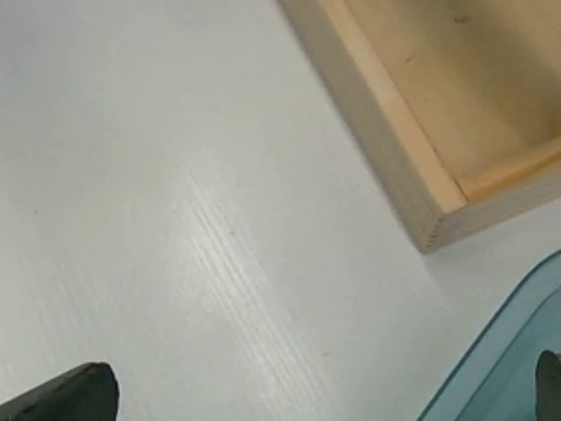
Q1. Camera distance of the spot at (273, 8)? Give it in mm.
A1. around 483 millimeters

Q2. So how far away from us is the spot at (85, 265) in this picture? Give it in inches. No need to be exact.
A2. around 16 inches

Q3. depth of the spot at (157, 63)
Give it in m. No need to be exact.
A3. around 0.46 meters

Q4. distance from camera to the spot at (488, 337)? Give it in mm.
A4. around 311 millimeters

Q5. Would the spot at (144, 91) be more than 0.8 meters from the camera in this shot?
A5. nope

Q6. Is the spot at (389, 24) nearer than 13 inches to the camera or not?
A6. nope

